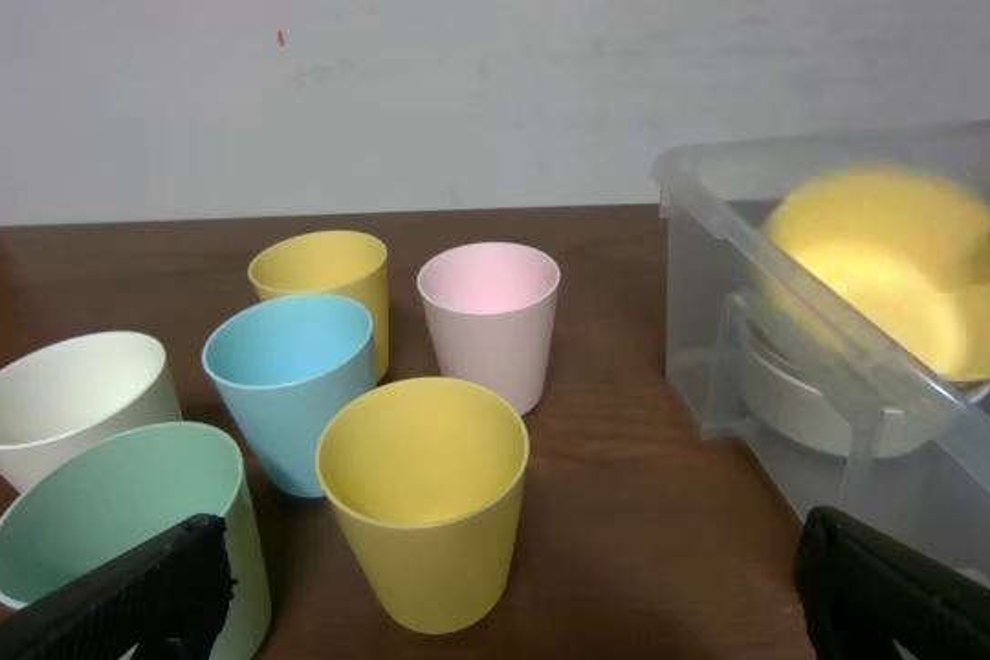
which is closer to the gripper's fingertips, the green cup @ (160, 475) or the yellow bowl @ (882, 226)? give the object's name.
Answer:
green cup
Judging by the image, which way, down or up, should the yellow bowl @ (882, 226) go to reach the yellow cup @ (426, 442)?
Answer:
down
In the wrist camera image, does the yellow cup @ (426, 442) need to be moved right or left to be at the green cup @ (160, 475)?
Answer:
left
